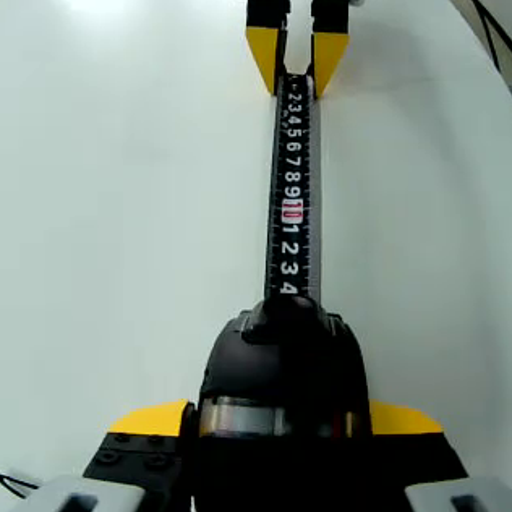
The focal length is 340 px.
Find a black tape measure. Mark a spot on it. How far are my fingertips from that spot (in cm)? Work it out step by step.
Where the fingertips would meet: pixel (300, 410), depth ≈ 11.6 cm
Black tape measure: pixel (292, 268), depth ≈ 16.1 cm
Forward = object depth − fingertip depth = 16.1 − 11.6 = 4.5 cm
Right of the fingertips ≈ -0.3 cm
Down from the fingertips ≈ -5.0 cm
Distance = √(forward² + right² + down²) = √(4.5² + (-0.3)² + (-5.0)²) = 6.7 cm
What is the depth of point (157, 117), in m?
0.206
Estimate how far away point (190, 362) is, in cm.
14.9
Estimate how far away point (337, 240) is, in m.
0.174
